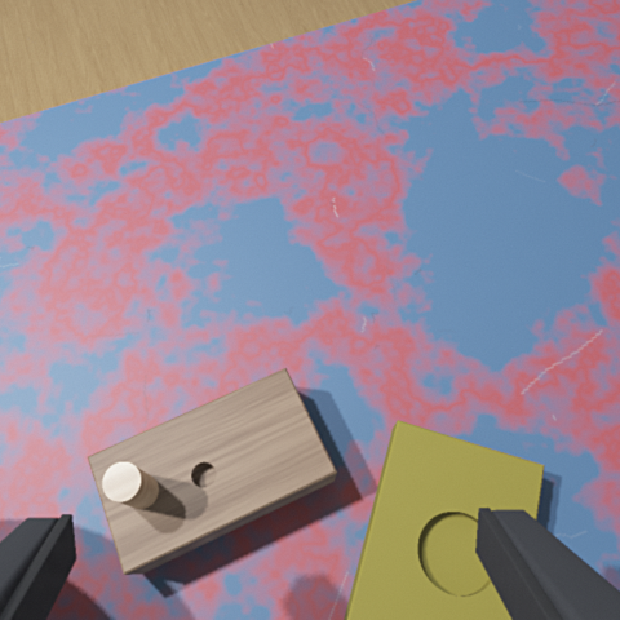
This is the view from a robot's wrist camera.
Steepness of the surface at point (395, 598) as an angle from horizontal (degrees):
0 deg
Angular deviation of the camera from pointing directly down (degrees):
24 deg
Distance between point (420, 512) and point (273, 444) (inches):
1.7 in
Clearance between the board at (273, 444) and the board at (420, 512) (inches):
0.5 in
